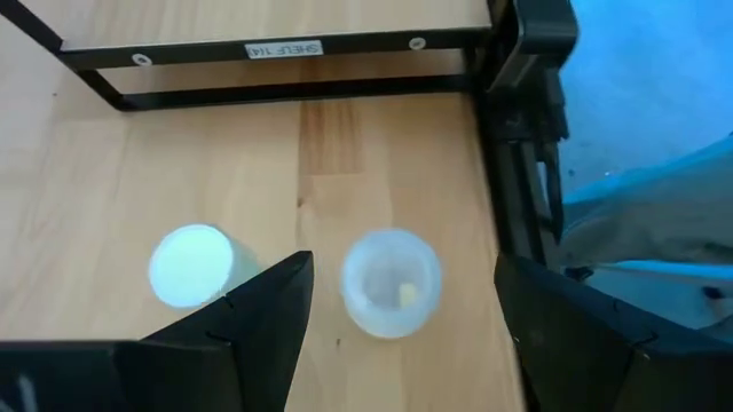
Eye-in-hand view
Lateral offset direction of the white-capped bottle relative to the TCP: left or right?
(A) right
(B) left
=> (B)
